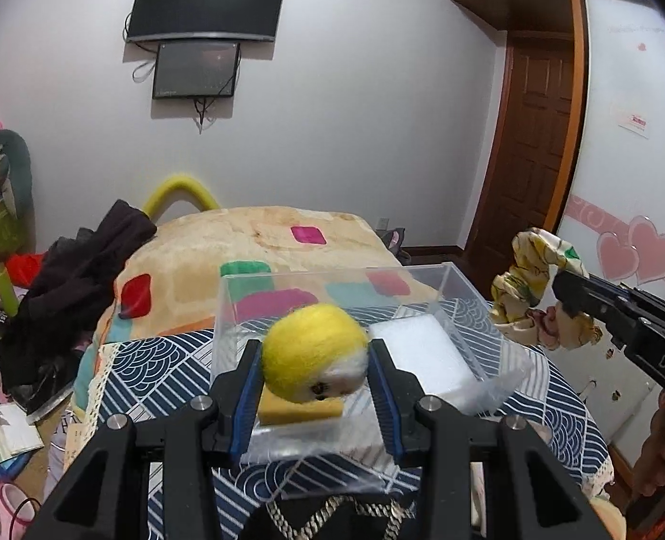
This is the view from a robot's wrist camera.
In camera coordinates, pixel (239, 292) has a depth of 28cm.
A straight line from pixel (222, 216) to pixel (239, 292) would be 55cm long.
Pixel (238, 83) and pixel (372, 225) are 122cm apart.
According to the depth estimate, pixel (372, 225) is 194cm from the camera.
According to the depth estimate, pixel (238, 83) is 117cm from the camera.
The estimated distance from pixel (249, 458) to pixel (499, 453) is 19cm.
